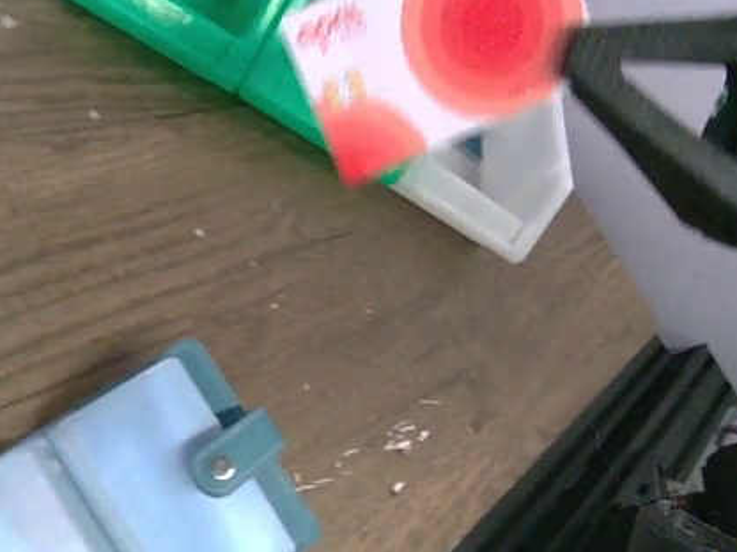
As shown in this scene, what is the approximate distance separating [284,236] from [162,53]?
0.449 feet

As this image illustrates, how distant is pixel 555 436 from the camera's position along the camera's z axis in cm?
50.8

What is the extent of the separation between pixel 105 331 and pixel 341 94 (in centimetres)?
17.6

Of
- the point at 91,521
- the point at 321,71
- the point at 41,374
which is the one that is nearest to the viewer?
the point at 321,71

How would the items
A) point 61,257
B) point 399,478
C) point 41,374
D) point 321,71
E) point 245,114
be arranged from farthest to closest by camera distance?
point 245,114
point 399,478
point 61,257
point 41,374
point 321,71

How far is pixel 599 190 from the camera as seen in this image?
2.458 ft

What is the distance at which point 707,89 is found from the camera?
660 millimetres

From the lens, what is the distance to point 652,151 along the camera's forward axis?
0.701 feet

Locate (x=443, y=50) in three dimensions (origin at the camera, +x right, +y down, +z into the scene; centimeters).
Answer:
(2.2, -6.7, 21.1)

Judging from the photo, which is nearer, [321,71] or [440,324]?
[321,71]

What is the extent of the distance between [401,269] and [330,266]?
2.49 inches

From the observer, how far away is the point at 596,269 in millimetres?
660

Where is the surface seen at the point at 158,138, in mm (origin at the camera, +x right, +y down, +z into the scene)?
(-121, -79, 392)

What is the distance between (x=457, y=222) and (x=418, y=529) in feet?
0.698

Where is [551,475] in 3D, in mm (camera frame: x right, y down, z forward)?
(126, 138, 486)

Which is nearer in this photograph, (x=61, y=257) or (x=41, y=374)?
(x=41, y=374)

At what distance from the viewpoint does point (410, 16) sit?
20.9cm

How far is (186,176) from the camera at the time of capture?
392 millimetres

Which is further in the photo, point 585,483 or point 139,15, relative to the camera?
point 585,483

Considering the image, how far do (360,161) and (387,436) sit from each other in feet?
0.751

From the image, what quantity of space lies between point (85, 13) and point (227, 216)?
0.485ft

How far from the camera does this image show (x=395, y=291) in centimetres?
46.4

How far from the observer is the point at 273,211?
1.392 feet
